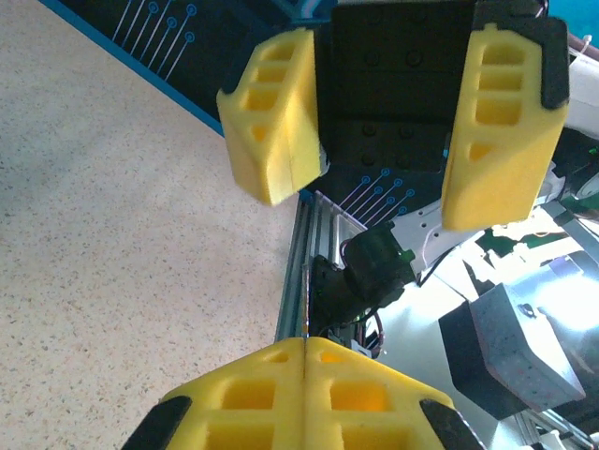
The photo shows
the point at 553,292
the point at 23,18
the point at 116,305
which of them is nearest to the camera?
the point at 116,305

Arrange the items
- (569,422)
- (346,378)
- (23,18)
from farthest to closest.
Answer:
(569,422), (23,18), (346,378)

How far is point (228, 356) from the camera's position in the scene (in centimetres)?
37.2

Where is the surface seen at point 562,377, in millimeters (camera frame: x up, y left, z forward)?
(-226, -389, 533)

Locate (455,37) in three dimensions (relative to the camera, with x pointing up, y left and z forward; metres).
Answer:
(0.067, -0.056, 0.130)

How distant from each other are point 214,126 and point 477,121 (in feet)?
2.167

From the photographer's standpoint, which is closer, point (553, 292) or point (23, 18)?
point (23, 18)

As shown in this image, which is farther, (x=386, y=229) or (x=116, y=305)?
(x=386, y=229)

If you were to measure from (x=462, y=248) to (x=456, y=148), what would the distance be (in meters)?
1.342

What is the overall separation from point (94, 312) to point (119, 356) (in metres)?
0.045

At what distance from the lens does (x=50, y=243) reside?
0.328 m

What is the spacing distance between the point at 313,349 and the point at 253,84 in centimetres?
8.3

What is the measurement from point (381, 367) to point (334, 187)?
709 millimetres

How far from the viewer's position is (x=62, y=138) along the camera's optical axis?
0.420 metres

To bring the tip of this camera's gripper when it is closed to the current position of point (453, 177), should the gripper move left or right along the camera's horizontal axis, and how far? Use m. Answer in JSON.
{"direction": "right", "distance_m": 0.035}

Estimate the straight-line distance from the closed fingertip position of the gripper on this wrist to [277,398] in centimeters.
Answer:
2.9

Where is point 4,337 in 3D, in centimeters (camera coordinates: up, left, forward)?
(-8.1, 21.3, 26.0)

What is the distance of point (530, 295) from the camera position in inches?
27.56

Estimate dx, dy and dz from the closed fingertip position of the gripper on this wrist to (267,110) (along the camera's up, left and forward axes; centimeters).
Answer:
(6.9, 1.1, 1.8)

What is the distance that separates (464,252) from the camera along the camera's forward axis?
1299 millimetres

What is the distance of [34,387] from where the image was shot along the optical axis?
9.92 inches

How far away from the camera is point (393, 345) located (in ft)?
1.928

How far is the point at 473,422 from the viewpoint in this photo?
581 mm

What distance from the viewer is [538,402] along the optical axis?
568mm

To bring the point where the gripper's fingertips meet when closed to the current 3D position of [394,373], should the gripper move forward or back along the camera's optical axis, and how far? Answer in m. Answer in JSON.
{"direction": "back", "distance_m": 0.021}

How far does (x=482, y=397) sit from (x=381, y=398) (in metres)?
0.661

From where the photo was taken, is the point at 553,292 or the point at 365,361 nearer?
the point at 365,361
